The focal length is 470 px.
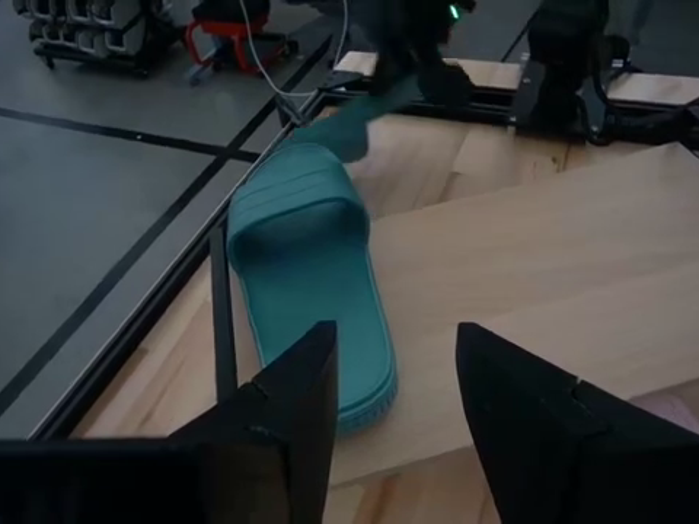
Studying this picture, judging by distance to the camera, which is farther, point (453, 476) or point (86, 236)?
point (86, 236)

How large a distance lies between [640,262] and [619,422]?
32.8 centimetres

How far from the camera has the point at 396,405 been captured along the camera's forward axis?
29.2 cm

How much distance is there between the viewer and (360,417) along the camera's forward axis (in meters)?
0.259

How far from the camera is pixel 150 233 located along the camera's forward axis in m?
2.043

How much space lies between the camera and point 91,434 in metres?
0.463

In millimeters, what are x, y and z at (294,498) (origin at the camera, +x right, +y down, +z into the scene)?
(-7, 32, 64)

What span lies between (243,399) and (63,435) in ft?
1.635

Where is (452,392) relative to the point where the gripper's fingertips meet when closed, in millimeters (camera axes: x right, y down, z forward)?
(53, 61, 184)

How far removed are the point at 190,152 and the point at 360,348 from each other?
237.5cm

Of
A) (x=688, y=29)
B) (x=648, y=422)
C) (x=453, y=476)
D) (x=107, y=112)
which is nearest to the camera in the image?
(x=648, y=422)

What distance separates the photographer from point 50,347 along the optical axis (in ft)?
5.585

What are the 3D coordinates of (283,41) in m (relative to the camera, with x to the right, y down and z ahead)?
(-0.426, -1.418, 3.039)

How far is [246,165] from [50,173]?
3.529 feet

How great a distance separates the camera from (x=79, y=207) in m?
2.235

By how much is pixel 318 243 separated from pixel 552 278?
17.1cm

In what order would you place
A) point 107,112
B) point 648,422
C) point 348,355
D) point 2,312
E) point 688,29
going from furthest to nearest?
point 107,112 → point 688,29 → point 2,312 → point 348,355 → point 648,422

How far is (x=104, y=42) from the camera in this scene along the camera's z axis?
297.5 centimetres

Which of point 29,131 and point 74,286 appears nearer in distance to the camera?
point 74,286

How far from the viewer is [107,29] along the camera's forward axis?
2.906 meters

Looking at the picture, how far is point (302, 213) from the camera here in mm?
329

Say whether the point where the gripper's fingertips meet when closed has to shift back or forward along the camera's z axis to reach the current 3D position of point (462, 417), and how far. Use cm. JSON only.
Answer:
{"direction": "forward", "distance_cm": 17.2}

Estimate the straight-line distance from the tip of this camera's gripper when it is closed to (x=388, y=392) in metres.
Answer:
0.165

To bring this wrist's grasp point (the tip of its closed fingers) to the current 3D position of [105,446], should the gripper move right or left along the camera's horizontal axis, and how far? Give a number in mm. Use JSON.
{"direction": "left", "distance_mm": 30}

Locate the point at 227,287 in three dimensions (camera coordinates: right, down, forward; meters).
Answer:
(-0.085, 0.018, 0.331)

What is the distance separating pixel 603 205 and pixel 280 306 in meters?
0.270
